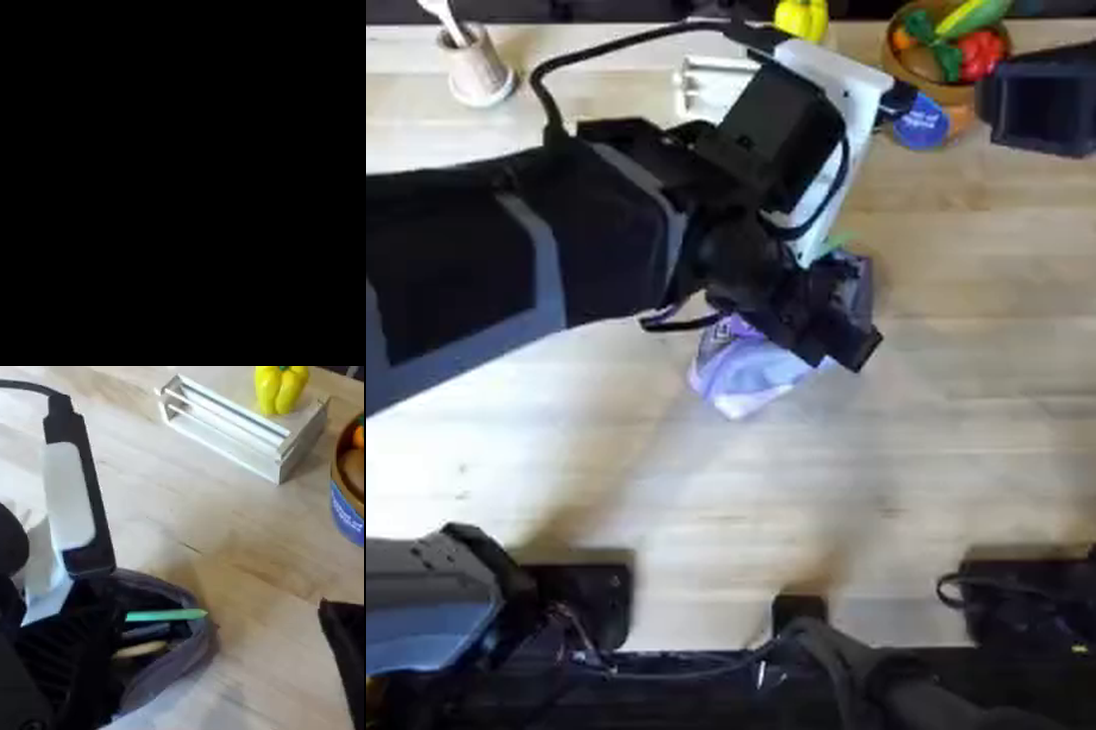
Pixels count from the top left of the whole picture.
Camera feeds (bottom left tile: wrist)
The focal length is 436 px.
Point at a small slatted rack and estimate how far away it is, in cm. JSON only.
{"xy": [237, 426], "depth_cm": 54.0}
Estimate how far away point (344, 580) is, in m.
0.492
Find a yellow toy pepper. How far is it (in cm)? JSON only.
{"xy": [281, 386], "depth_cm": 46.6}
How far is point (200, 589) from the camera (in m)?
0.503
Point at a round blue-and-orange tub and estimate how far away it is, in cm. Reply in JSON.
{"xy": [355, 521], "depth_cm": 45.0}
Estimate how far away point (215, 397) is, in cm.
52.9
